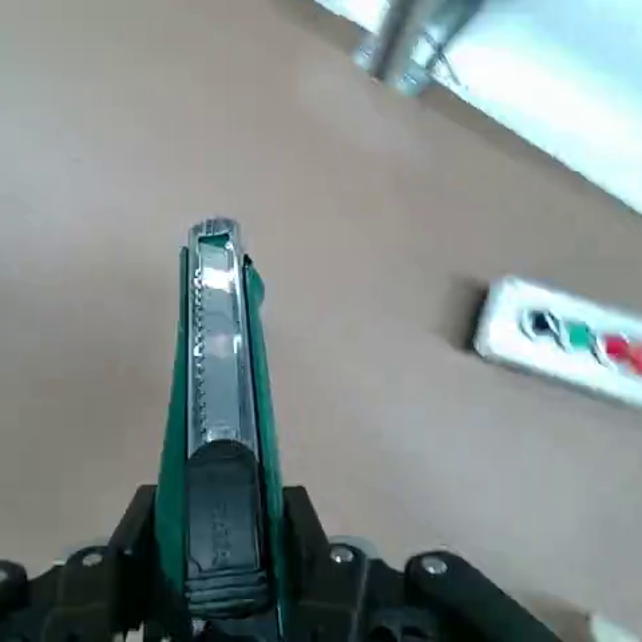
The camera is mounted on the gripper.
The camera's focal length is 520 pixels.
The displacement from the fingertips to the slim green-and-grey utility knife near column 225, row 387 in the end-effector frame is 0.1 centimeters to the left, 3.4 centimeters up and 1.0 centimeters forward.
